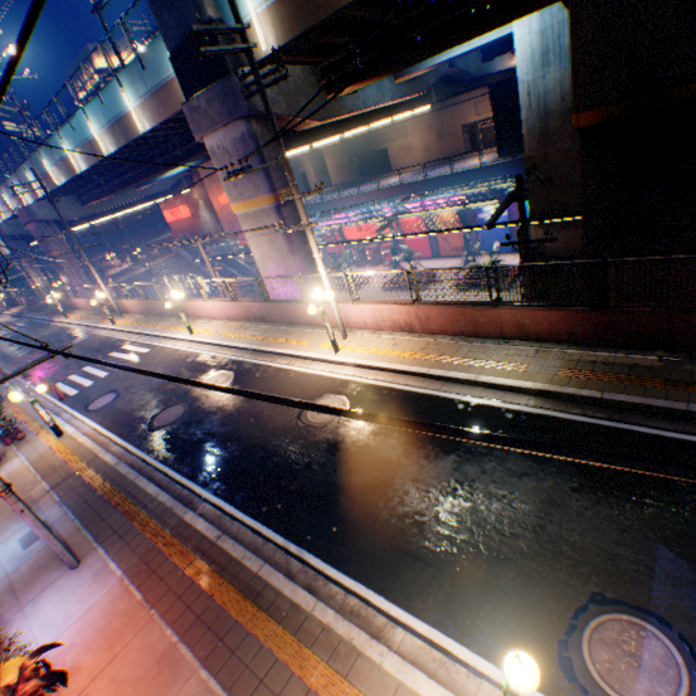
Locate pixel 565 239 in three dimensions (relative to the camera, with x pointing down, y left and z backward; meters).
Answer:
(-5.19, -10.49, -19.54)

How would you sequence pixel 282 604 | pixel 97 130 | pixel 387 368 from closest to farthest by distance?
pixel 282 604 → pixel 387 368 → pixel 97 130

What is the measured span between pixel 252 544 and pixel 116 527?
12.3 feet

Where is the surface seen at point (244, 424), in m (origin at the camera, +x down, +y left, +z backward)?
(2.31, 3.08, -11.98)

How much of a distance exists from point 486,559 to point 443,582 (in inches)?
30.7

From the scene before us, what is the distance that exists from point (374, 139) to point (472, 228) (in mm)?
45373

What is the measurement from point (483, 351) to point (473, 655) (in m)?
7.41

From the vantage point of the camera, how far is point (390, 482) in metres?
8.39

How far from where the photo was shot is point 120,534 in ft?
29.9

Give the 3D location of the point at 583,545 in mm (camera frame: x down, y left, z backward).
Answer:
(3045, -3618, -6193)

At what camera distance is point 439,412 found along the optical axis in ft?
32.4

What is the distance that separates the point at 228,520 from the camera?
8.78 meters

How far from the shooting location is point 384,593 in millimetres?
6431

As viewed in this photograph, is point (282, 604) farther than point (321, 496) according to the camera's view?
No

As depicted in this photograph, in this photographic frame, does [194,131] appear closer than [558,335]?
No

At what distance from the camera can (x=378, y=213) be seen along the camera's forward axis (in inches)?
1553

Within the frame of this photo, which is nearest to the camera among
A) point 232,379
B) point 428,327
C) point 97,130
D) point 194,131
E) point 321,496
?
point 321,496

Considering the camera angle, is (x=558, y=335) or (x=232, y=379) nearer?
(x=558, y=335)

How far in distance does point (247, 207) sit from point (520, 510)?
1562 cm

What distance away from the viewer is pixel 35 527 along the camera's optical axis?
26.2 ft

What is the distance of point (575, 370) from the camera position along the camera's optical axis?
944cm

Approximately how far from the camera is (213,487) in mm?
9905

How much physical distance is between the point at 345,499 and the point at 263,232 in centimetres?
1307
